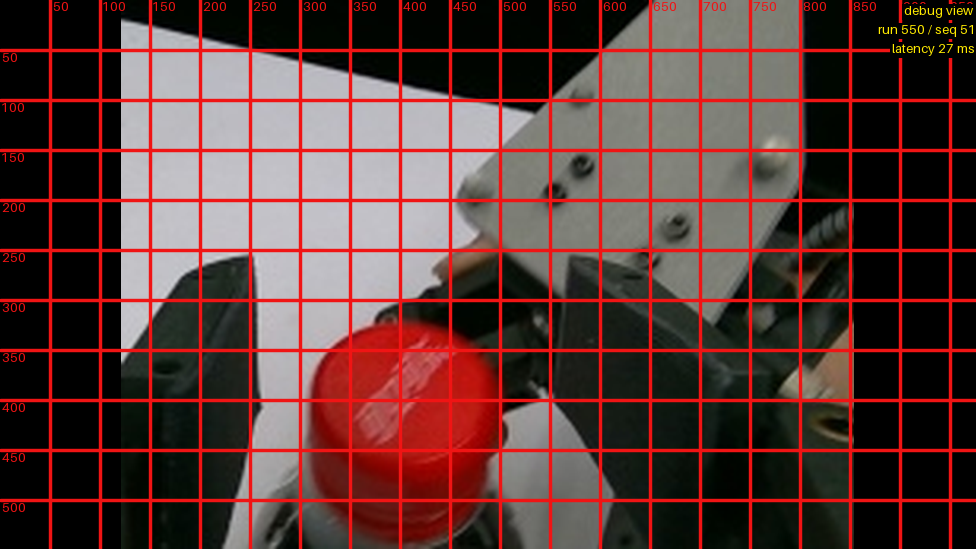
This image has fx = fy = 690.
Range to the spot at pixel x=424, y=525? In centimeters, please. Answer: About 12.0 centimeters from the camera.
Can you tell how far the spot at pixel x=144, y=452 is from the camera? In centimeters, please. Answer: The depth is 7.1 centimeters.
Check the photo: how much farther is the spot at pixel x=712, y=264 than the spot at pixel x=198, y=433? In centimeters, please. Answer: It's 10.6 centimeters farther away.
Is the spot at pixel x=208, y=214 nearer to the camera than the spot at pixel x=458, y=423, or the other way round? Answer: the spot at pixel x=458, y=423
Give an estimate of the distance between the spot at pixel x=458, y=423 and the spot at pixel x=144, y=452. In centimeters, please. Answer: ~5.5 centimeters
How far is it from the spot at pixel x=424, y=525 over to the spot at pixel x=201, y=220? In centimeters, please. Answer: Close to 33.3 centimeters.
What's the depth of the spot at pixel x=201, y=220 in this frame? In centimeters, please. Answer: That's 40.0 centimeters.
